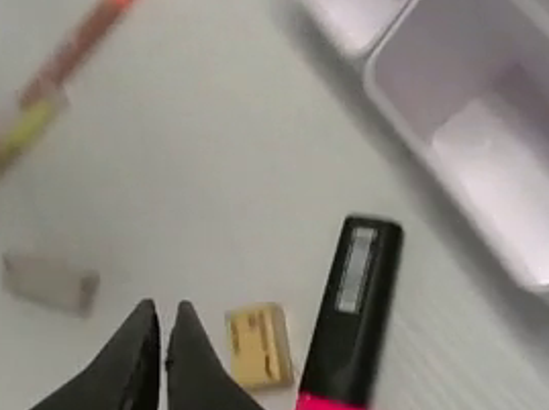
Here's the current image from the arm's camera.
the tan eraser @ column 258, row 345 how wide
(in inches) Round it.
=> 1 in
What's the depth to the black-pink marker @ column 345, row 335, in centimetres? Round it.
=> 30 cm
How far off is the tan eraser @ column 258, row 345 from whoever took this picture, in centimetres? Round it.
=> 33 cm
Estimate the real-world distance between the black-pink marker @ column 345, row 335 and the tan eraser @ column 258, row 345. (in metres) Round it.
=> 0.04 m
